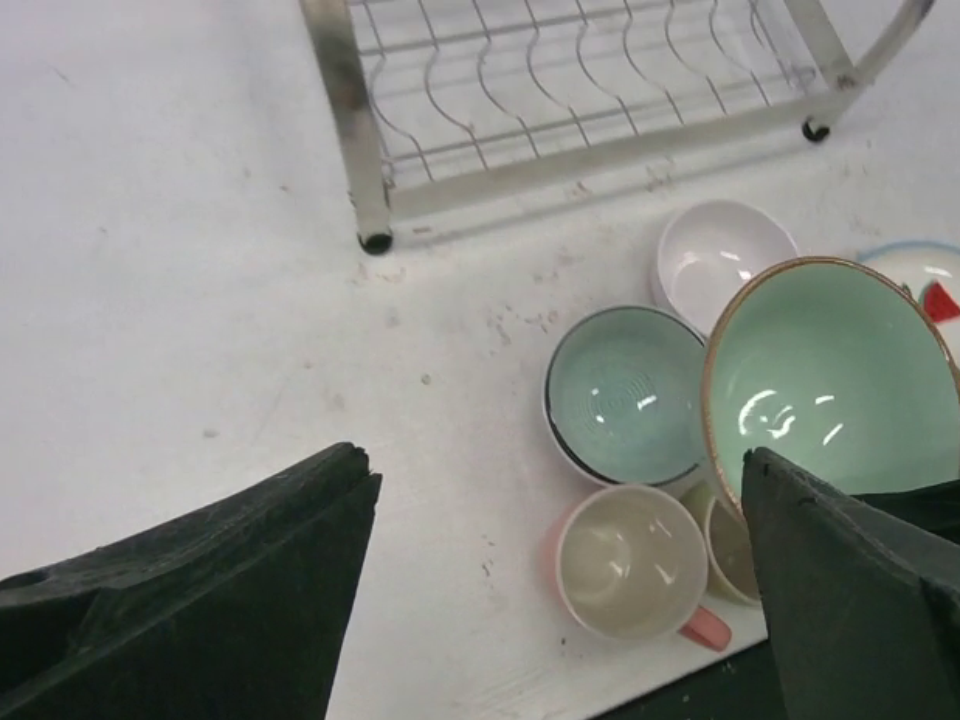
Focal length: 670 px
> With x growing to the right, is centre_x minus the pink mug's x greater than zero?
no
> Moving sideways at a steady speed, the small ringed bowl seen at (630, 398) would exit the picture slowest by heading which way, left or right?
left
